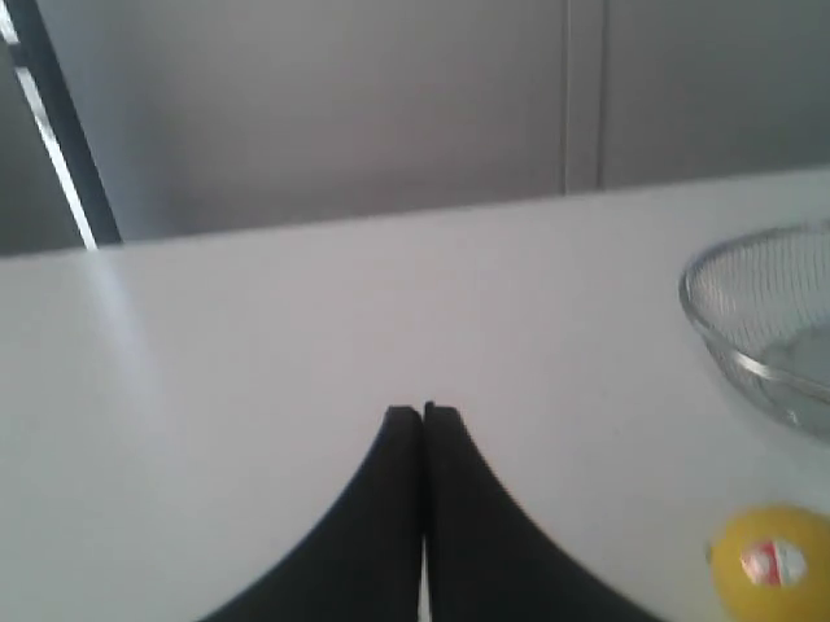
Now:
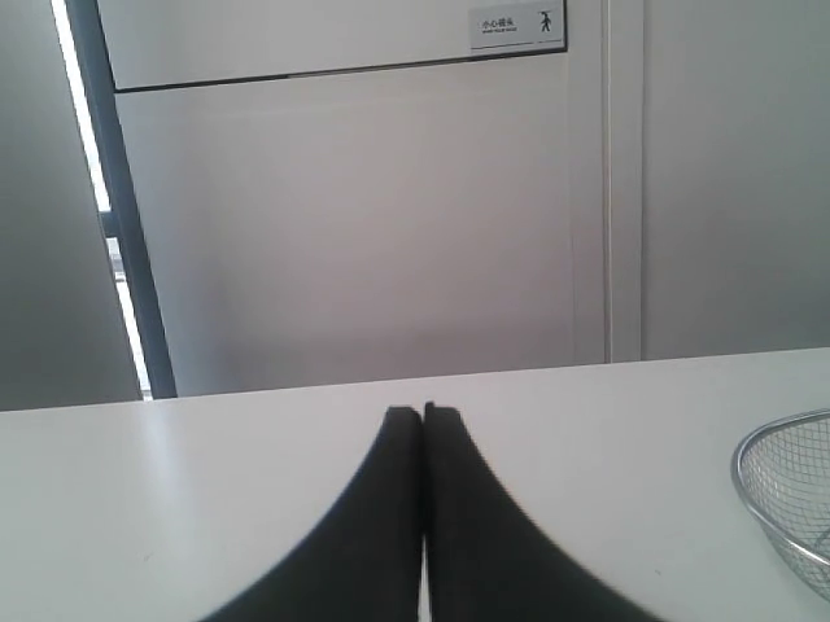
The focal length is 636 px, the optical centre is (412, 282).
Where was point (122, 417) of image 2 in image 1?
[68, 270]
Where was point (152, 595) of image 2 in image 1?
[104, 432]
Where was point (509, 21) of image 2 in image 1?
out of view
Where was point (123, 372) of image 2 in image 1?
[63, 227]
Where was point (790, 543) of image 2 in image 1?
[733, 353]
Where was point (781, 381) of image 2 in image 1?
[733, 213]
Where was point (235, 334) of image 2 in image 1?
[179, 186]
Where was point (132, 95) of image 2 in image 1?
out of view
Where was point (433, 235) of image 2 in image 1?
[386, 73]
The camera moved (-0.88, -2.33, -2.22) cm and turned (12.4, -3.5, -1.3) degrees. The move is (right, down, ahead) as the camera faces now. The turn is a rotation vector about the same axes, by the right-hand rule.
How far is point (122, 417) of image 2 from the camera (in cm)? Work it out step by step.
Match in image 1: (68, 270)
Lens distortion: small
With the camera's turn undone = (68, 270) rotated by (-12.4, 3.5, 1.3) degrees = (110, 400)
Parallax in y = 400 - 417 = -17 px
Pixels from centre = 400 - 282 = 118 px
Depth = (focal length * move down - pixels from centre * move ahead) / parallax = (636 * (-2.33) - 118 * (-2.22)) / (-17) = (-1481.88 - (-261.96)) / (-17) = -1219.92 / (-17) = 71.8 cm
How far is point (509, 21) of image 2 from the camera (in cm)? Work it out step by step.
Match in image 1: out of view, so can't triangulate
Depth ≈ 90.1 cm
